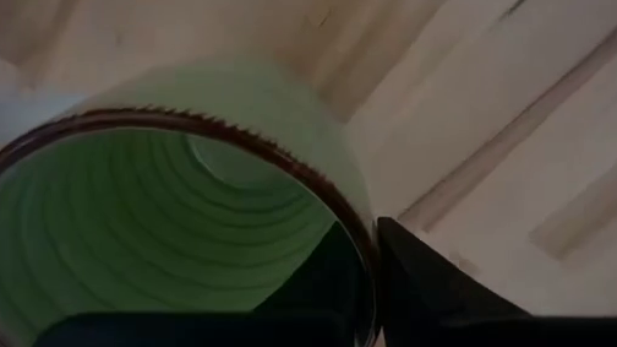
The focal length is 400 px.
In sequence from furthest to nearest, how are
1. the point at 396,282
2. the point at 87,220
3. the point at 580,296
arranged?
1. the point at 580,296
2. the point at 87,220
3. the point at 396,282

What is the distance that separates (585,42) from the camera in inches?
5.92

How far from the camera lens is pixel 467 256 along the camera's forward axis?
0.680 feet

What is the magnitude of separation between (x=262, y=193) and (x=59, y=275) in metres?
0.08

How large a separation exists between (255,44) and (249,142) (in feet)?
0.34

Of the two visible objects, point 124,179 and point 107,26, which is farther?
point 107,26

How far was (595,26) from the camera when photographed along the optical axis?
0.15 m

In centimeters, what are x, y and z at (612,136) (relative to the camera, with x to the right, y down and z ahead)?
(13.8, -1.7, 16.9)

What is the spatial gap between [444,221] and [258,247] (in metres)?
0.10

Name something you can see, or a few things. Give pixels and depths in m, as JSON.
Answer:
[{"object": "green mug", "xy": [162, 228], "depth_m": 0.138}]

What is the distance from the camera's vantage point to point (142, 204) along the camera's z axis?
136 millimetres

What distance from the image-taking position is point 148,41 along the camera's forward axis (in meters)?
0.16

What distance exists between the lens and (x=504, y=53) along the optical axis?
15.5 cm

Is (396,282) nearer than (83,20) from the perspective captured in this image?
Yes

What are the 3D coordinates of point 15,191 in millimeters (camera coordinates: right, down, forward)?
(-63, 4, 89)

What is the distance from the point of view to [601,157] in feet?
0.57

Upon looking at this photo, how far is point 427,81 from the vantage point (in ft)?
0.53

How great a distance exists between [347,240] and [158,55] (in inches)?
4.77
